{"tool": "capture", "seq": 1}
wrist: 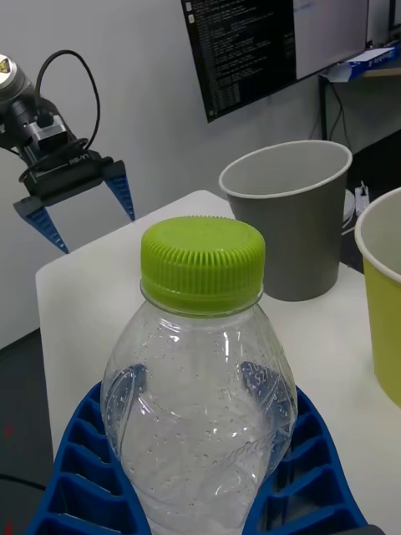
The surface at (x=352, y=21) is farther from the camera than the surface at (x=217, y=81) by 0.8 feet.
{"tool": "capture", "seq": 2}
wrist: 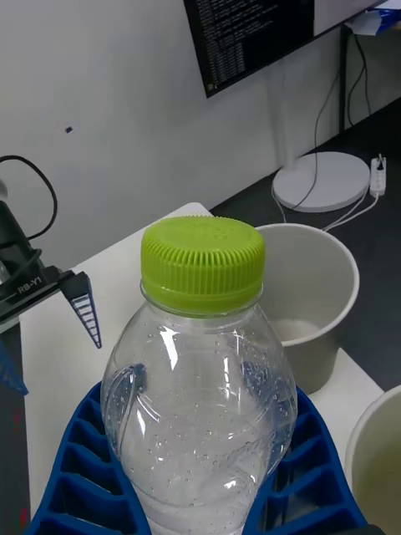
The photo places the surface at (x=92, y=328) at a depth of 1.4 feet.
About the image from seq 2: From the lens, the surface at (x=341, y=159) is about 6.8 feet away.
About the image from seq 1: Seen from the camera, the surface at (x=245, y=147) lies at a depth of 7.0 feet.
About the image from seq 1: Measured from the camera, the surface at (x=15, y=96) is 1.6 feet away.
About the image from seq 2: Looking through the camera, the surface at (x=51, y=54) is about 4.4 feet away.
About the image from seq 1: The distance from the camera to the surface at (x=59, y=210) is 5.7 feet.
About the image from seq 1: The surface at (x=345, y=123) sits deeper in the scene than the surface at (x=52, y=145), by 6.5 feet.
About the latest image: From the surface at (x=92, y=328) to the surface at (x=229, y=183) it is 6.0 feet.
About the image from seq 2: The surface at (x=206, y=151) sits 6.3 feet from the camera.
